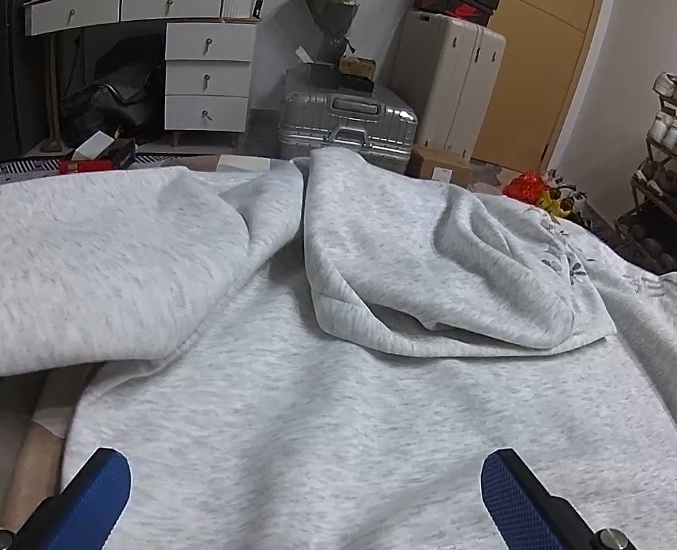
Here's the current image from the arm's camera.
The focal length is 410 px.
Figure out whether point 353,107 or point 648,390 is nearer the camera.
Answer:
Point 648,390, it seems.
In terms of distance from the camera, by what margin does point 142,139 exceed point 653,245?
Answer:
Just about 0.8 ft.
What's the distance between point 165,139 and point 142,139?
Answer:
~0.3 ft
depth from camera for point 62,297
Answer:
Its depth is about 0.4 ft.
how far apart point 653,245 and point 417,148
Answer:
Around 3.5 ft.
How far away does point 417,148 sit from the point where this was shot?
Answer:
Close to 5.3 ft.
